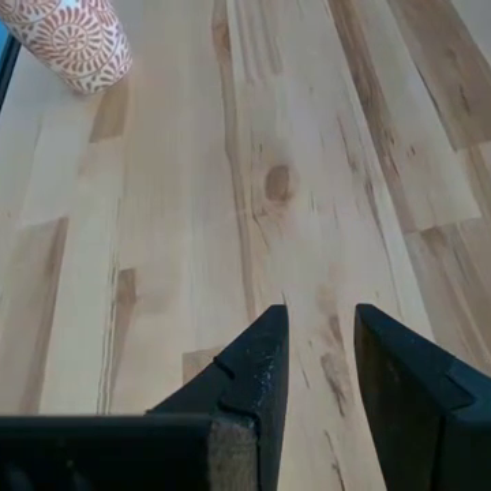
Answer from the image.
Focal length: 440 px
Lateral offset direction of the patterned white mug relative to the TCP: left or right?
left
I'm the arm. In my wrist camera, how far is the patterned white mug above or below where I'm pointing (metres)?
0.092 m up
